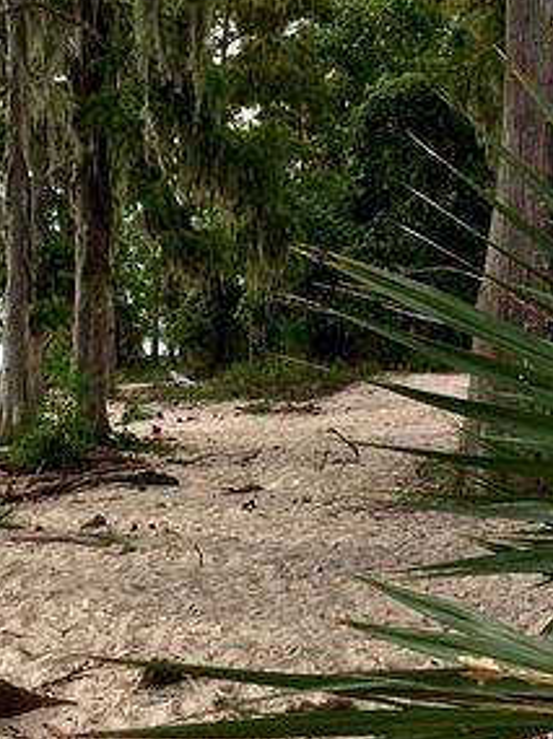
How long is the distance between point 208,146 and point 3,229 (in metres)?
2.96

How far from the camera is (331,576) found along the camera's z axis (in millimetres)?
7213

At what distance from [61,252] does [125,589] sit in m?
13.8

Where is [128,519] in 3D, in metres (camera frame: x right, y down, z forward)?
(-1.33, 1.33, 9.85)

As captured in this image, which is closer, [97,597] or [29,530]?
[97,597]

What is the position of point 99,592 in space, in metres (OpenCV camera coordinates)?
(-1.13, 1.41, 7.06)

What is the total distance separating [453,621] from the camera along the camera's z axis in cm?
148

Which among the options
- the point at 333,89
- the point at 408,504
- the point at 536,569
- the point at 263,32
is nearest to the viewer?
the point at 536,569

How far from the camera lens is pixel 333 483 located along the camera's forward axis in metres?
11.7

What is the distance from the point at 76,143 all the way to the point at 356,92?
1469 cm

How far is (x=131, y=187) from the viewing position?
1395 centimetres

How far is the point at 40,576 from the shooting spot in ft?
24.9

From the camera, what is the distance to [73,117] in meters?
12.6

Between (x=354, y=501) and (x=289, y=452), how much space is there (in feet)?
12.2

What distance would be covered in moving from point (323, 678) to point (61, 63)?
1277 centimetres

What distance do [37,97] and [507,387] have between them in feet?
37.0

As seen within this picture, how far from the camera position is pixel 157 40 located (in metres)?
10.00

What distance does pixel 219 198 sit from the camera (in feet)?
43.0

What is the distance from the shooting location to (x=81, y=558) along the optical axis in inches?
322

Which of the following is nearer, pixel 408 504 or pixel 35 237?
pixel 408 504

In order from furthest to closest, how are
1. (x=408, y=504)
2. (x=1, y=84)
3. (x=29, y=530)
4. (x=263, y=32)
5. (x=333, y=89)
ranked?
1. (x=333, y=89)
2. (x=263, y=32)
3. (x=1, y=84)
4. (x=29, y=530)
5. (x=408, y=504)

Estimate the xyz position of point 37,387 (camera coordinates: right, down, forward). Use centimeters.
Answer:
(-315, 24, 1431)

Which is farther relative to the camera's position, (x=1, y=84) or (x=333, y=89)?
(x=333, y=89)
